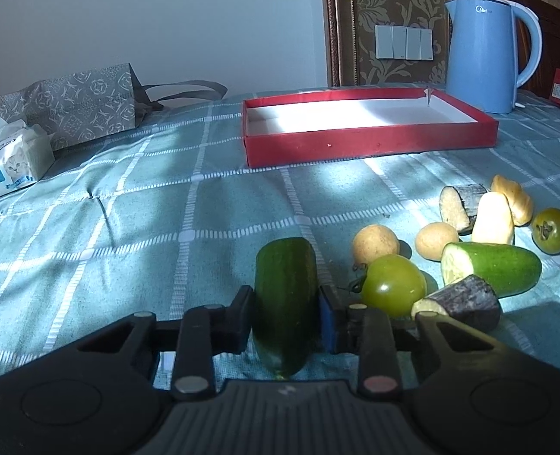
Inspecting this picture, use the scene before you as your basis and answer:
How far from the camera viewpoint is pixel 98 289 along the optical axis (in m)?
0.195

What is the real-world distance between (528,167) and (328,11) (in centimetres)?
56.2

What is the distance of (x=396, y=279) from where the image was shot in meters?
0.150

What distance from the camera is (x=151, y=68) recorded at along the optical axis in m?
0.675

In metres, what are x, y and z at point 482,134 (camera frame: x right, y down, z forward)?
(0.246, -0.111, 0.323)

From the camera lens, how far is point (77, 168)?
15.46 inches

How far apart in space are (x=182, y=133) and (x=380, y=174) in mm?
305

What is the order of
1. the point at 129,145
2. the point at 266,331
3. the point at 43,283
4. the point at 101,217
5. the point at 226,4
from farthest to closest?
the point at 226,4 → the point at 129,145 → the point at 101,217 → the point at 43,283 → the point at 266,331

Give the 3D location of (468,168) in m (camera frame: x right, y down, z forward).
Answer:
(0.203, -0.062, 0.299)

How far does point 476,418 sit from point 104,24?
2.953 ft

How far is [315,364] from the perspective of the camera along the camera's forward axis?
14.4cm

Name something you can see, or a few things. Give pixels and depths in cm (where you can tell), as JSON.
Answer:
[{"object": "cut light green cucumber", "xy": [493, 268], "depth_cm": 14.5}, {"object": "dark green cucumber", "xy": [285, 285], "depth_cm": 13.9}, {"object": "tissue pack", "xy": [2, 164]}, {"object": "grey bag", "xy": [76, 104], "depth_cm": 44.5}, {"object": "green tomato", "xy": [393, 284], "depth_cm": 14.9}]

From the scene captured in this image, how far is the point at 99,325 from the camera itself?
0.169 meters

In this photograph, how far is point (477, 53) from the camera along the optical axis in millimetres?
446

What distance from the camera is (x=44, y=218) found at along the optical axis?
0.282 meters

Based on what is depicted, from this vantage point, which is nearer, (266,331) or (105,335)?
(105,335)

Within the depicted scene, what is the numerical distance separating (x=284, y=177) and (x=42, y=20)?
838 millimetres

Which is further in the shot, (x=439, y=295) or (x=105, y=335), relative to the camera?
(x=439, y=295)
